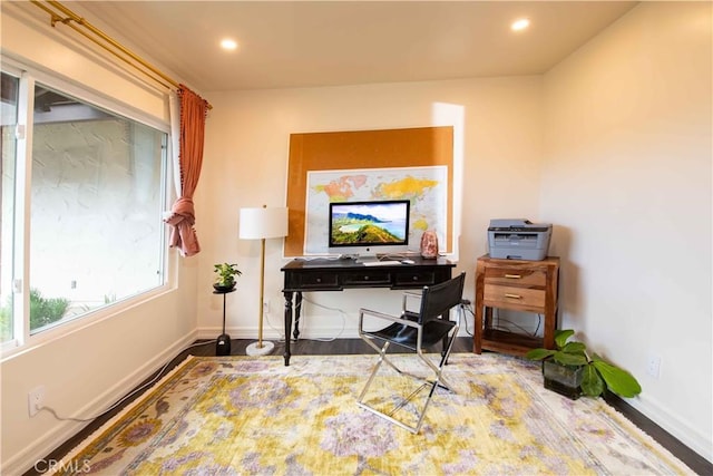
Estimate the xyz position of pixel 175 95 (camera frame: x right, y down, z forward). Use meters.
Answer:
(-1.54, -1.21, 2.45)

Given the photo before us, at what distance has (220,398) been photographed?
1932 mm

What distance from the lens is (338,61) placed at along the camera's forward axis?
2402 millimetres

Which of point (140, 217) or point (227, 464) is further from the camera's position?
point (140, 217)

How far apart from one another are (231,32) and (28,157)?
55.3 inches

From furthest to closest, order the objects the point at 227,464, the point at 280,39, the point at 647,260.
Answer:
the point at 280,39 → the point at 647,260 → the point at 227,464

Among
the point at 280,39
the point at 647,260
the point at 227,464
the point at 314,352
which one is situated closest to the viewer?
the point at 227,464

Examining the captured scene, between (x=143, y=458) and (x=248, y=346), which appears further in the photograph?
(x=248, y=346)

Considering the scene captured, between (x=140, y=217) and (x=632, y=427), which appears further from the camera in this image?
(x=140, y=217)

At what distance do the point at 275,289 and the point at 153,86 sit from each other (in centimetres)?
200

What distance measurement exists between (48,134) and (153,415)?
175 centimetres

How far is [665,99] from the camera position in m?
1.68

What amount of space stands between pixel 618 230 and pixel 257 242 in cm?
296

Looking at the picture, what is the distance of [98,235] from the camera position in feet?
6.60

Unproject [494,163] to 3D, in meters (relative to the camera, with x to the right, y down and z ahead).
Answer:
(1.34, -0.73, 2.80)

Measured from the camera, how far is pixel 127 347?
2053mm

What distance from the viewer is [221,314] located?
2971mm

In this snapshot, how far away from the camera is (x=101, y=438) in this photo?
1566 millimetres

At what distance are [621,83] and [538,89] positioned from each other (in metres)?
0.86

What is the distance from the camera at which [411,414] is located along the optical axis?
1.76m

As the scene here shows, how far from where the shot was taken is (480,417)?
1.72 m

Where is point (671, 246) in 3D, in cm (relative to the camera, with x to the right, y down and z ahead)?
(179, 5, 164)

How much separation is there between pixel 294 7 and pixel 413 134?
1464mm
